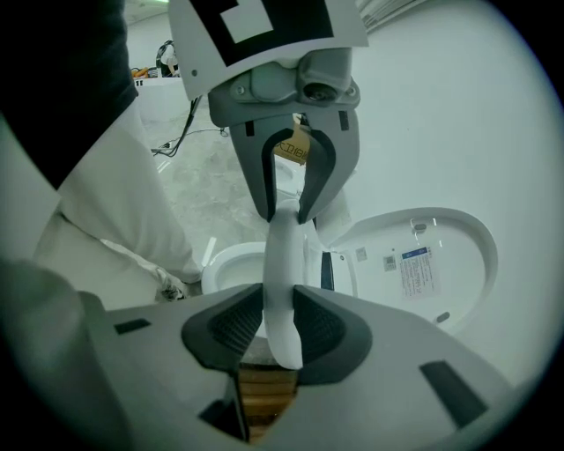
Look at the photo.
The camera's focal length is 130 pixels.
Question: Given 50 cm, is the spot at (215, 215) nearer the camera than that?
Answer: no

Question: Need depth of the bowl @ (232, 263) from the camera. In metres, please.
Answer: That's 0.519 m.

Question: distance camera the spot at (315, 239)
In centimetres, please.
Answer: Somewhere near 62.0 cm.

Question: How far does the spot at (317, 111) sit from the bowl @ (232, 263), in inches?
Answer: approx 22.1 in

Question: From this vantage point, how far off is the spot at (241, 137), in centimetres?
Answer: About 8.2 cm from the camera.

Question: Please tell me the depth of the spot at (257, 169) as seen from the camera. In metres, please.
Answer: I'd say 0.096 m.

